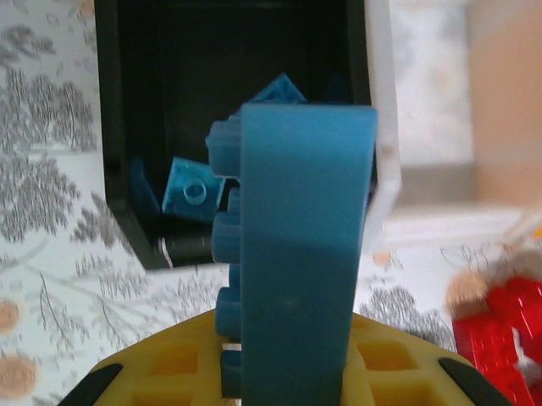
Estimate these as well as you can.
Is the square blue lego at 192,196's center x pixel coordinate less than the longer blue lego at 306,162's? Answer: Yes
Pick the item nearer the photo's left edge: the square blue lego at 192,196 or the longer blue lego at 306,162? Answer: The square blue lego
